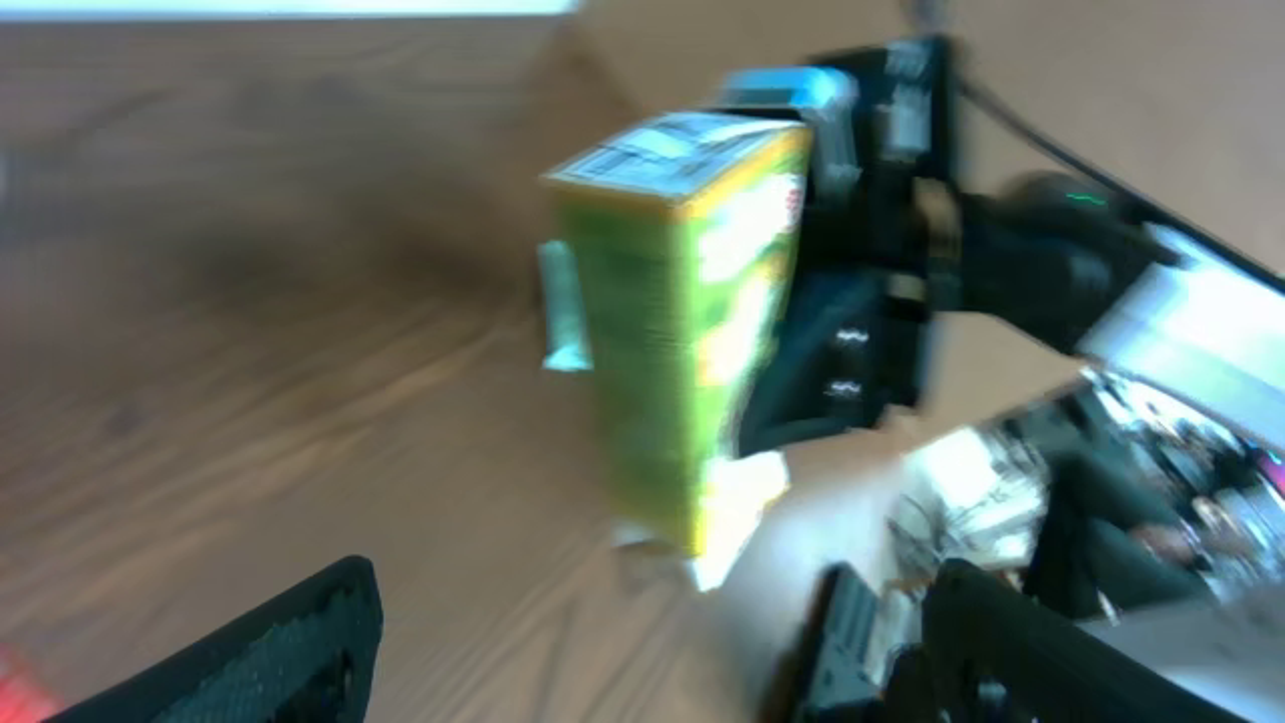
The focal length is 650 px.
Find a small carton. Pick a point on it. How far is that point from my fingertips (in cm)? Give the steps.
Where the fingertips would meet: pixel (640, 593), depth ≈ 9.5 cm
Small carton: pixel (679, 197), depth ≈ 12.6 cm
Forward = object depth - fingertip depth = 12.6 - 9.5 = 3.1 cm
Right of the fingertips ≈ 0.7 cm
Down from the fingertips ≈ -6.5 cm
Straight-line distance = sqrt(forward^2 + right^2 + down^2) = sqrt(3.1^2 + 0.7^2 + (-6.5)^2) = 7.2 cm
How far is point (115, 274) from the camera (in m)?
0.381
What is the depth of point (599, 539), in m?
0.518
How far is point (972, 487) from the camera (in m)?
2.816
